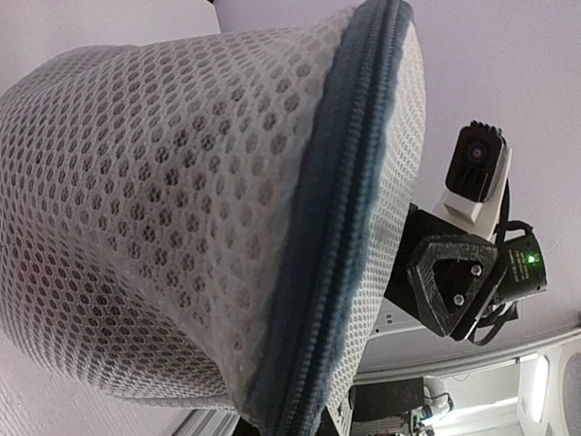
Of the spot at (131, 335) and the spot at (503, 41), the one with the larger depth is the spot at (503, 41).
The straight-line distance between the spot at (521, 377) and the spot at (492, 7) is 401.4 cm.
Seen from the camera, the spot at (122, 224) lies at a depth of 7.5 cm.
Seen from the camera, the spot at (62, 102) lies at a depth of 8.6 cm.
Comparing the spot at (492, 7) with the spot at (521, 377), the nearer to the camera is the spot at (492, 7).
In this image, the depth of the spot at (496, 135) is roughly 19.7 cm.
